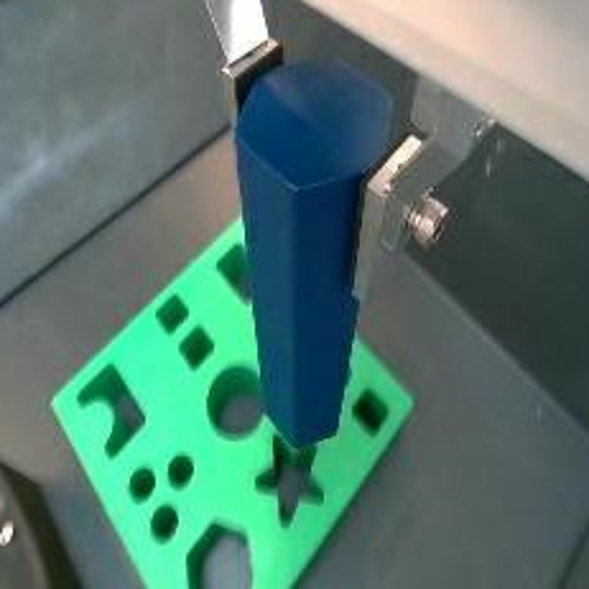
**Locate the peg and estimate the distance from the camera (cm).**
299,309, 14.8 cm

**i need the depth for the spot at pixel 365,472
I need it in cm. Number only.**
31.8

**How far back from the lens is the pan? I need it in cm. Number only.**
Not found.

